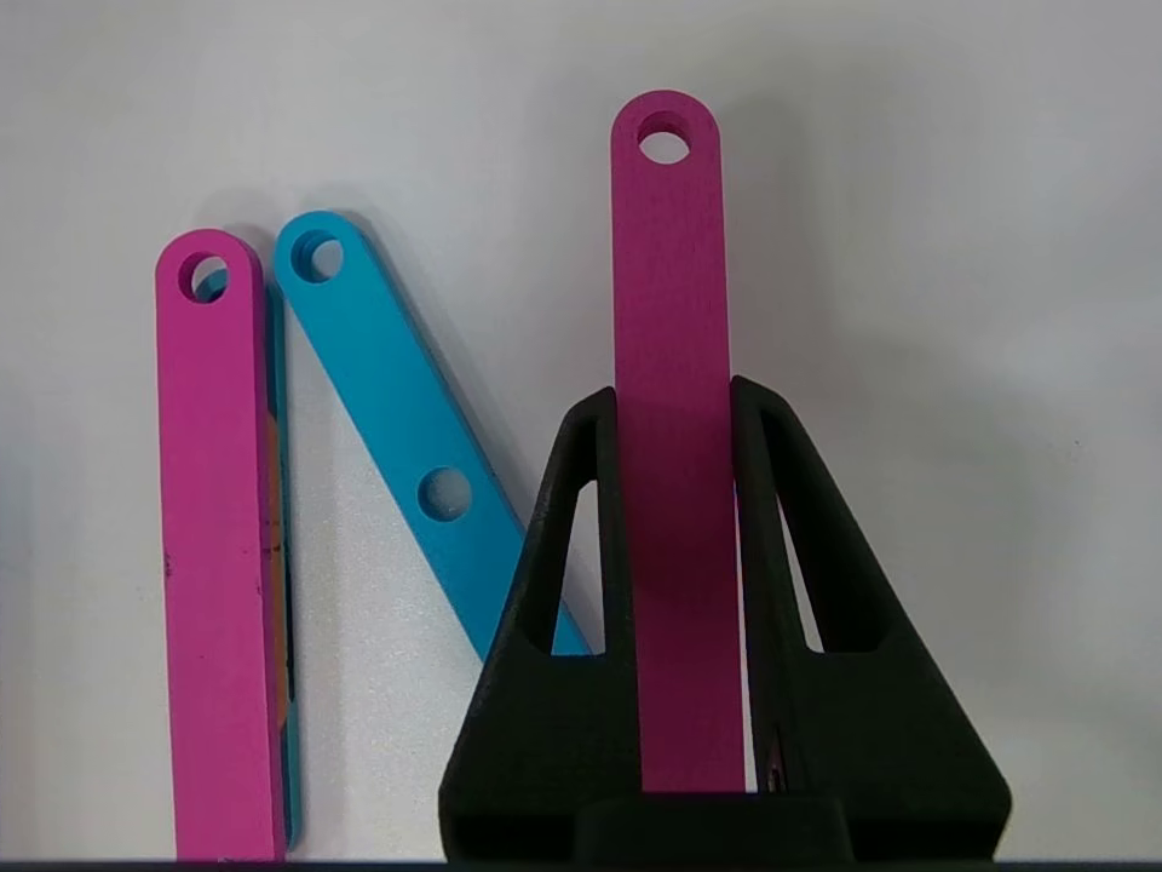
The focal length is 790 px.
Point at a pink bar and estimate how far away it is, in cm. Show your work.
Position in the image: (211, 349)
Endpoints: (164, 547), (271, 543)
Size in the image = √((271 − 164)² + (547 − 543)²) = 107 px
Real size ≈ 2.0 cm
Distance = focal length × real size / size in the image = 790 × 2.0 / 107 = 14.8 cm
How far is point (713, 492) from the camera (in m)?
0.127
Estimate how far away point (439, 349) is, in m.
0.151
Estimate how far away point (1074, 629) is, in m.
0.140
